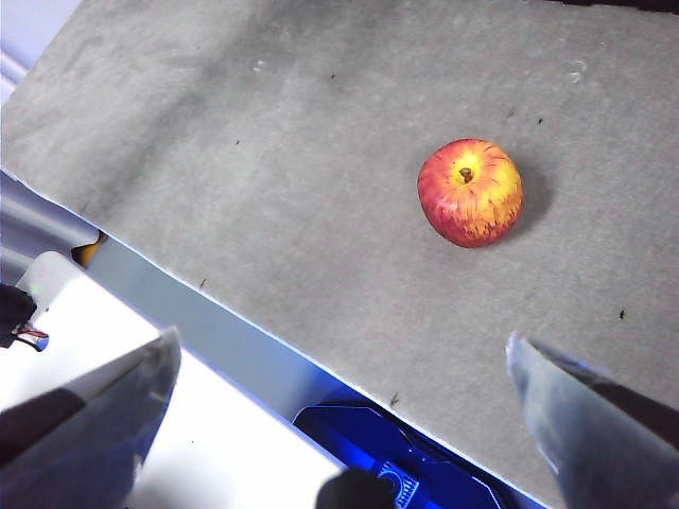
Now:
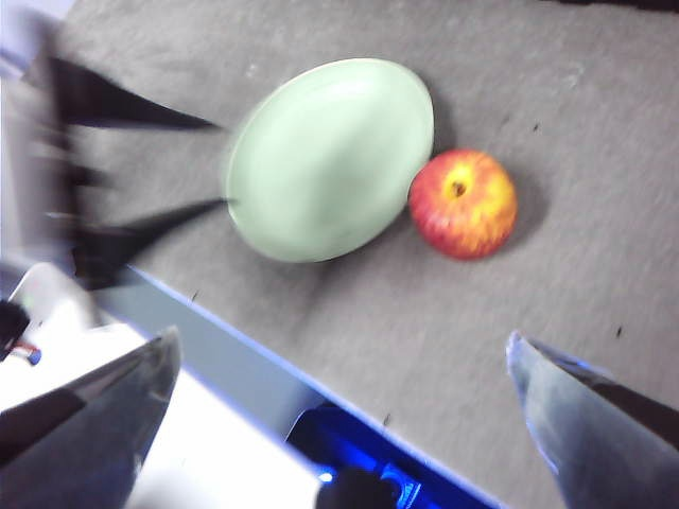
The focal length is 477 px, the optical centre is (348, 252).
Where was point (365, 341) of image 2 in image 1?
[373, 326]
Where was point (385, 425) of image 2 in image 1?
[393, 404]
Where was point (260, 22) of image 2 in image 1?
[269, 19]
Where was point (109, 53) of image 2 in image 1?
[117, 49]
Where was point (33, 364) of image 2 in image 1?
[39, 350]
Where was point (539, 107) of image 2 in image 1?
[543, 101]
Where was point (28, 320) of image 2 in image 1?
[34, 306]
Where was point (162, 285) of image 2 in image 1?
[170, 272]
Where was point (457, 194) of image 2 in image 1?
[465, 181]
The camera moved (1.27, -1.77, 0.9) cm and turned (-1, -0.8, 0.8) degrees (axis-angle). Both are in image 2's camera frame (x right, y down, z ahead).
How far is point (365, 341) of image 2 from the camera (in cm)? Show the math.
Match in image 1: (373, 326)
Lens distortion: small
With the camera's turn undone = (373, 326) rotated by (1, 0.8, -0.8) degrees = (381, 317)
Parallax in y = 317 - 341 = -24 px
Pixels from centre = 317 - 252 = 65 px
Depth = (focal length · move down - pixels from centre · move ahead) / parallax = (477 · (-1.77) - 65 · 0.9) / (-24) = (-844.29 - 58.5) / (-24) = -902.79 / (-24) = 37.6 cm
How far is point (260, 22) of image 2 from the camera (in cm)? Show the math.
Match in image 1: (269, 19)
Lens distortion: small
With the camera's turn undone = (269, 19) rotated by (1, 0.8, -0.8) degrees = (272, 10)
Parallax in x = 272 - 260 = 12 px
Pixels from centre = 272 - 348 = -76 px
Depth = (focal length · move right - pixels from centre · move ahead) / parallax = (477 · 1.27 - (-76) · 0.9) / 12 = (605.79 - (-68.4)) / 12 = 674.19 / 12 = 56.2 cm
